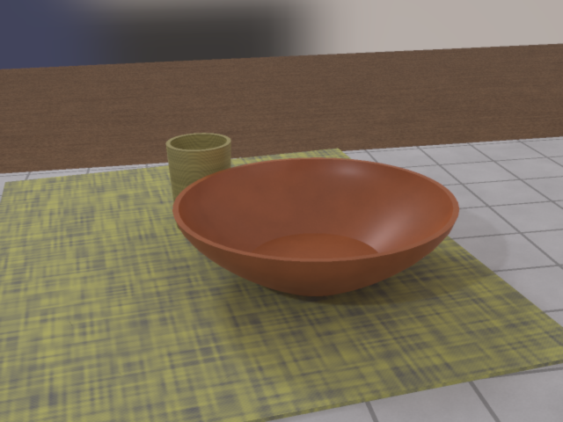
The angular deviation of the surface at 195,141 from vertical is 2 degrees.
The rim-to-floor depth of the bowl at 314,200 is 40 mm.
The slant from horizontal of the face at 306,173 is 57 degrees.
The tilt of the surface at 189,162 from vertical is 2 degrees.
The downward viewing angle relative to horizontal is 22 degrees.
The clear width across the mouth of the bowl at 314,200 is 162 mm.
